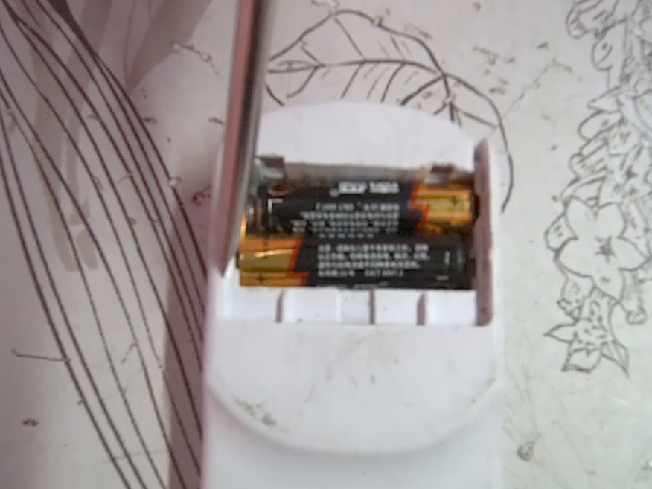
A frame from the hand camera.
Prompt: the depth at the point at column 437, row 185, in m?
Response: 0.100

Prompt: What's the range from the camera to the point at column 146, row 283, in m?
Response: 0.112

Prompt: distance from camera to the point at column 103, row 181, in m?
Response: 0.118

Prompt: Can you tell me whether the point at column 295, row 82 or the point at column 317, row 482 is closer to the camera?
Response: point at column 317, row 482

